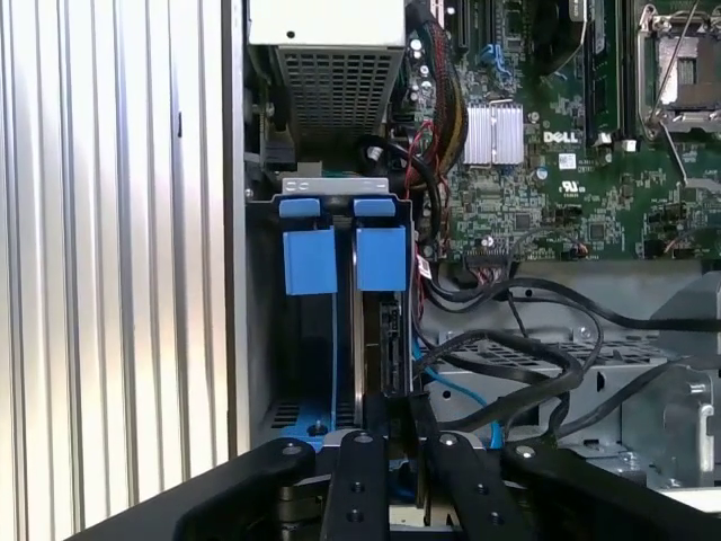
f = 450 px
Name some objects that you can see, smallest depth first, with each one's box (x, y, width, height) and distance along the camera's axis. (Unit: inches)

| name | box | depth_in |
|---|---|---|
| silver heat sink | [277, 47, 126, 97] | 8.7 |
| black cable bundle | [357, 135, 85, 104] | 9.9 |
| black cable bundle | [406, 3, 63, 173] | 10.1 |
| blue cable | [480, 44, 16, 20] | 12.4 |
| silver heat sink | [464, 104, 61, 62] | 12.6 |
| corrugated metal panel | [0, 0, 228, 541] | 12.7 |
| green motherboard | [434, 0, 287, 260] | 13.1 |

